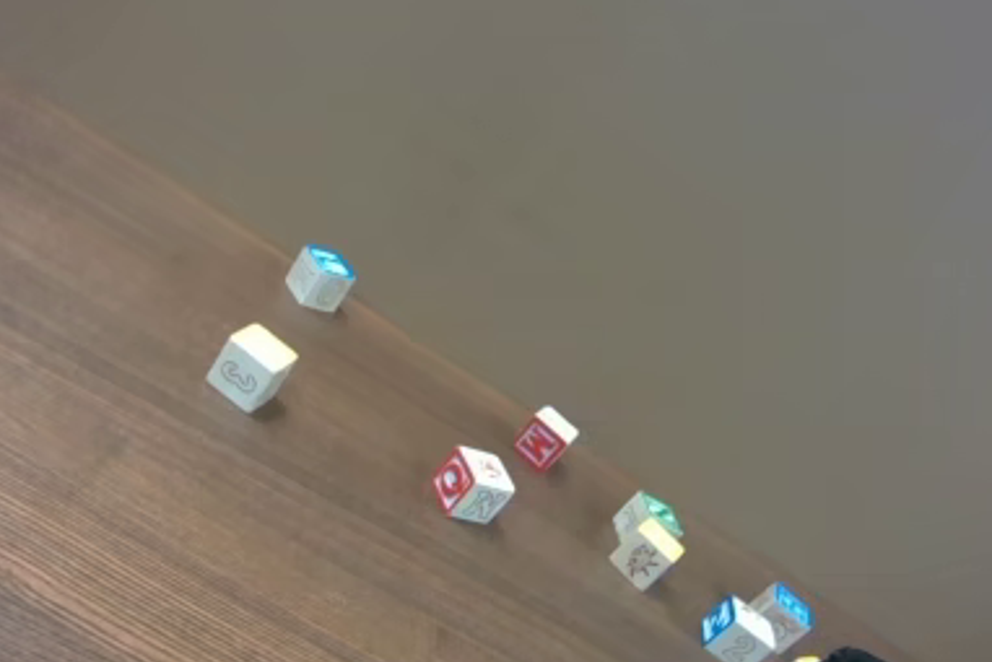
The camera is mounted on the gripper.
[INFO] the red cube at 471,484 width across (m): 0.043
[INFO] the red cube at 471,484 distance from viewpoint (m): 0.460
